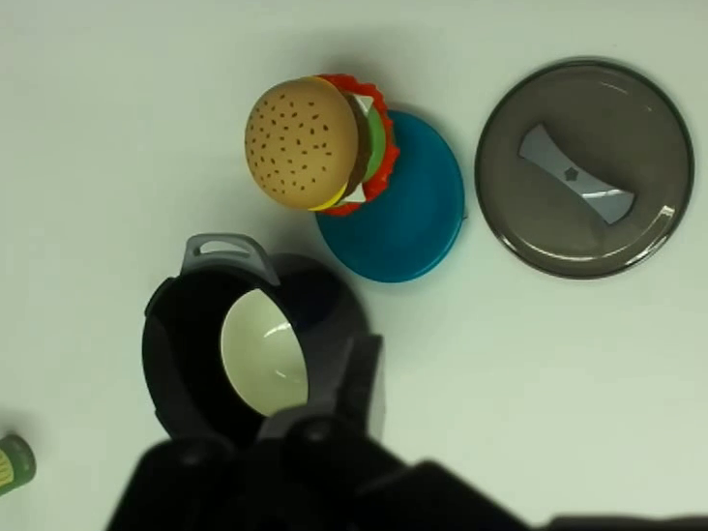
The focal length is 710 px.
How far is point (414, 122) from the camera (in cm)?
39.9
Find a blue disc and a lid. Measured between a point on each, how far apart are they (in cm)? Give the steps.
Blue disc: at (390, 241), depth: about 42.2 cm
Lid: at (583, 163), depth: about 37.4 cm
Gap across the image: about 11.2 cm
Depth gap = 42.2 - 37.4 = 4.8 cm
Straight-line distance = sqrt(gap across the image^2 + depth gap^2) = sqrt(11.2^2 + 4.8^2) = 12.2 cm
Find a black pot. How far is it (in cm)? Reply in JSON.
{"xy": [201, 408], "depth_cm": 42.6}
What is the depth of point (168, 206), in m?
0.49
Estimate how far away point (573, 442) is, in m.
0.41
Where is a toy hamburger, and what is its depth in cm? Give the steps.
Position in the image: (321, 149)
Opposite edges: (247, 163), (392, 131)
Apparent size = sqrt((392 - 247)^2 + (163 - 131)^2) = 148 px
Real size: about 8.0 cm
Distance = focal length * real size / apparent size = 710 * 8.0 / 148 = 38.4 cm
